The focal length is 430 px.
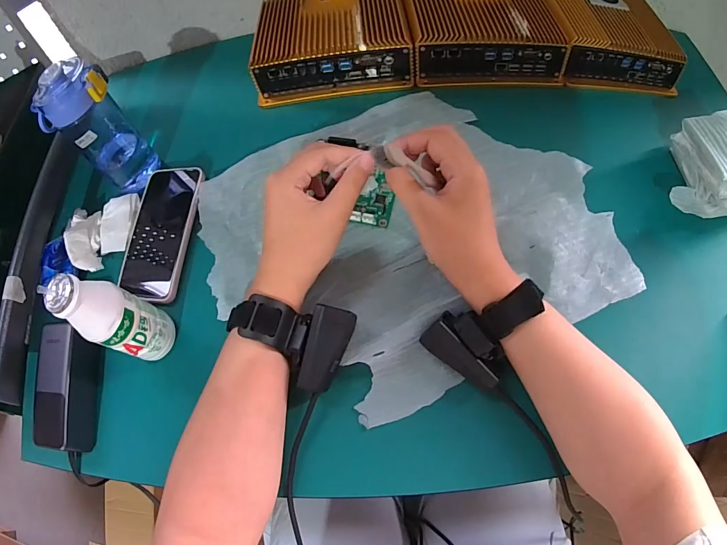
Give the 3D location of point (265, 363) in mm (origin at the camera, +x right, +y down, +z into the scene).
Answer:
(-74, 69, 313)

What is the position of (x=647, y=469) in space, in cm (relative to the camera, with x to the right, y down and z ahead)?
(20.9, 14.0, 23.5)

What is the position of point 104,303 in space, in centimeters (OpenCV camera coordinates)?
(-19.5, 2.2, 28.0)

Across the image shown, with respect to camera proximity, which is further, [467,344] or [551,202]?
[551,202]

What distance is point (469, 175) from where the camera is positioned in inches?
12.11

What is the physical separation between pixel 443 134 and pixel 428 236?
85 millimetres

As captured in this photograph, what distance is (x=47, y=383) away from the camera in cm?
32.5

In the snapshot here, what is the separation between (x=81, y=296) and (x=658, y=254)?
20.18 inches

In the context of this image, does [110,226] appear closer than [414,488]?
No

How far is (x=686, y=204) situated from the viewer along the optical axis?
35.5 centimetres

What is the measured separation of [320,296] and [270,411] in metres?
0.115

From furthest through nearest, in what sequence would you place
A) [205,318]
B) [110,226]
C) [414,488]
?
[110,226], [205,318], [414,488]

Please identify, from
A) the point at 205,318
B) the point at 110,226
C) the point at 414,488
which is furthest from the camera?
the point at 110,226

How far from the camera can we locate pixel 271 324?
318 millimetres

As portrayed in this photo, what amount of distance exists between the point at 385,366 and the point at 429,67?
0.338m

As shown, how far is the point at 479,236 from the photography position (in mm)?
312

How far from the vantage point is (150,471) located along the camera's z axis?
344mm

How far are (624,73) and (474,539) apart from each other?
24.41 inches

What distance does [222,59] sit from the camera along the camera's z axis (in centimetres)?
53.5

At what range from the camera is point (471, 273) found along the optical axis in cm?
31.3

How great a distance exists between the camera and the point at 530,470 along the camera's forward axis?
304mm

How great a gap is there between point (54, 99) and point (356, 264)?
34.1 centimetres
